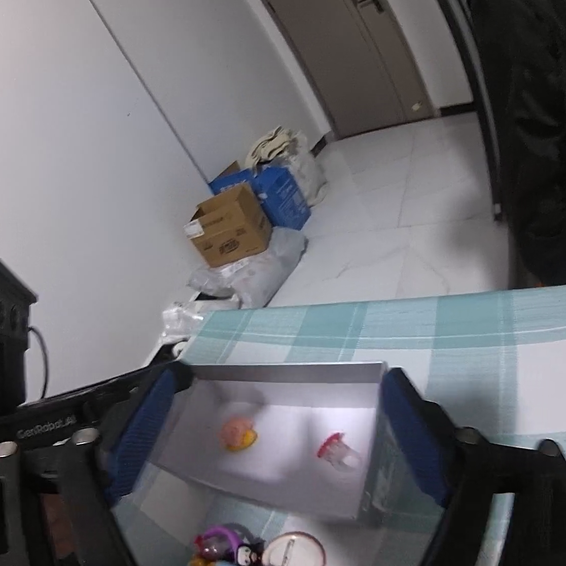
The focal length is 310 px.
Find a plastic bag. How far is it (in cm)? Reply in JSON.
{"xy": [257, 276], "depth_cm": 109.8}
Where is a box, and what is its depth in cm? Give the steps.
Location: (229, 228)
Endpoints: (195, 245), (263, 211)
Apparent size = sqrt((263 - 195)**2 + (245 - 211)**2) = 76 px
Actual size ~ 29.4 cm
Depth = focal length * actual size / apparent size = 310 * 29.4 / 76 = 119.9 cm
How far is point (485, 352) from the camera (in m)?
0.204
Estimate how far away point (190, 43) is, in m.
1.228
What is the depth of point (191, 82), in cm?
125.8
